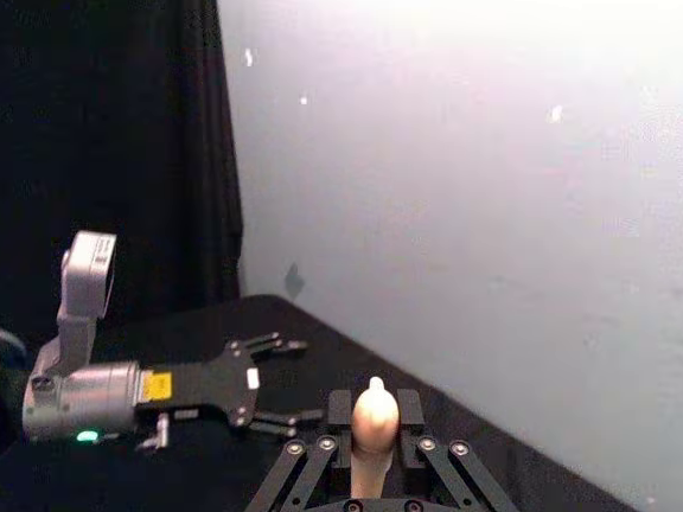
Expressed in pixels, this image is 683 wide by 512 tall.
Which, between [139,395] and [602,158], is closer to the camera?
[139,395]

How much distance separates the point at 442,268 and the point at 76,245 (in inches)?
16.31

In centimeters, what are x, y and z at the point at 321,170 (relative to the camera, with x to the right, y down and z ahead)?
(-3.1, -13.7, 74.8)

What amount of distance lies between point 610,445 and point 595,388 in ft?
0.188

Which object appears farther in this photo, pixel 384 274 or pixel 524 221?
pixel 384 274

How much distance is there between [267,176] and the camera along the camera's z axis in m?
0.889

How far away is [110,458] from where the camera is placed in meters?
0.494

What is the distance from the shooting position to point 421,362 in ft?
2.115

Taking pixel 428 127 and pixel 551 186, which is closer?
pixel 551 186

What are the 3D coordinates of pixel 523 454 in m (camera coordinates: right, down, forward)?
(0.197, 0.215, 0.498)

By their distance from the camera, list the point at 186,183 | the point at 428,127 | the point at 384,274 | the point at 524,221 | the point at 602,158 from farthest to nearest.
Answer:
the point at 186,183 → the point at 384,274 → the point at 428,127 → the point at 524,221 → the point at 602,158

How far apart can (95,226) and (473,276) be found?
0.730m

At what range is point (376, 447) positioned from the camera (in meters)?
0.146

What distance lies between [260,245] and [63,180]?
1.236 feet

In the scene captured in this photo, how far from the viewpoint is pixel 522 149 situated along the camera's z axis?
0.467 meters

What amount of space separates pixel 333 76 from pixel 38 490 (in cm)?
60.8

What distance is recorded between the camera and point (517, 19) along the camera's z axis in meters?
0.445

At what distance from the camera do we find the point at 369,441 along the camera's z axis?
0.145 meters

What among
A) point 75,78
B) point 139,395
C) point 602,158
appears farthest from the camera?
point 75,78

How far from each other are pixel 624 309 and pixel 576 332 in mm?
54

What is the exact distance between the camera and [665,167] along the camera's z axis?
37.0 cm

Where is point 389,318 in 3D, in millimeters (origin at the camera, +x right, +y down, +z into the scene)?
(70, 91, 682)

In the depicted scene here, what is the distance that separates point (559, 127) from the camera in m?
0.433
